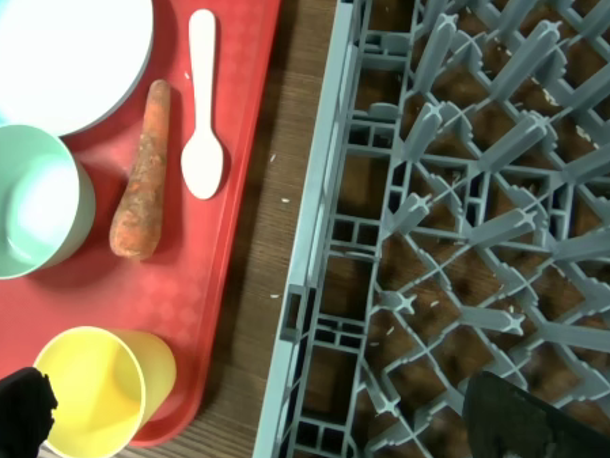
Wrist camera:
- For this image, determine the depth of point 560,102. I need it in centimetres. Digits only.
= 32.9
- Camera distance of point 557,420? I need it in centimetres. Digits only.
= 7.5
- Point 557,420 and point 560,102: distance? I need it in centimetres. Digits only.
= 31.3
